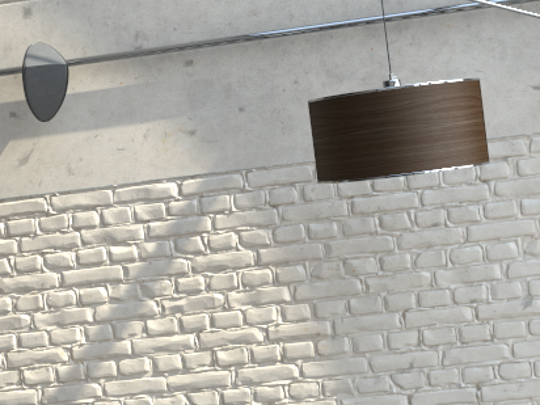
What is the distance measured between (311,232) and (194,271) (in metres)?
0.49

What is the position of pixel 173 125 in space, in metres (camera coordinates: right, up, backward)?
(-0.38, 0.31, -4.59)

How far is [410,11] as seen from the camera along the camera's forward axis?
14.6 feet

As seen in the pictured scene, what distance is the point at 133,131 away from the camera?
4611 millimetres

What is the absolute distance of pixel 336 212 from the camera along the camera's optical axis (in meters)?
4.55

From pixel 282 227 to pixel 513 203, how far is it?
89 centimetres

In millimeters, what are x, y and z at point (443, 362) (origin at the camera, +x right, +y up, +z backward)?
(672, -620, -4546)

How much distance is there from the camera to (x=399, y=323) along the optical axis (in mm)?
4557

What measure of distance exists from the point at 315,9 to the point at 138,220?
1088 mm

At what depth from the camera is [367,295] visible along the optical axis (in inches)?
180

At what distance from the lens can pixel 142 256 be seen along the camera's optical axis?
15.2ft

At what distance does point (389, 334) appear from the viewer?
15.0ft

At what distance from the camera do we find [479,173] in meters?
4.49

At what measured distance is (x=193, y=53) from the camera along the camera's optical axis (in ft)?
15.0

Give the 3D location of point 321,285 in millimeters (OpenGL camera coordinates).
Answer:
(202, -324, -4578)

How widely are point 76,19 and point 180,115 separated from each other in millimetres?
572

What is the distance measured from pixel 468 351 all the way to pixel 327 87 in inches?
45.8

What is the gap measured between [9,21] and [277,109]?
1.14 meters
